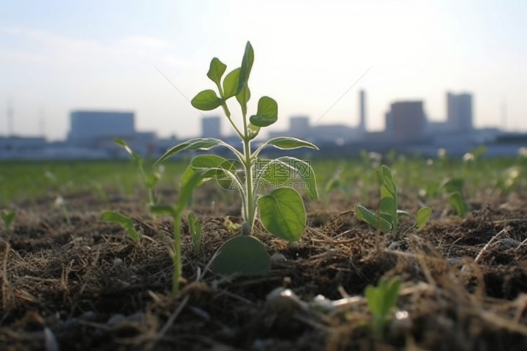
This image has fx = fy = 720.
- the green seedling near column 248, row 161 z-depth: 53.3 cm
- camera depth of the small sprout in background near column 389, row 207: 57.8 cm
- the green leaf near column 192, row 147 depth estimate: 51.9 cm
- camera-to-surface at column 237, row 298 distance: 46.7 cm
- the surface at column 280, row 217 depth estimate: 51.9 cm
- camera depth of the surface at column 121, row 296: 49.0 cm
- point-to-point distance the green seedling near column 248, row 161–the green leaf near column 192, row 147: 4.4 cm
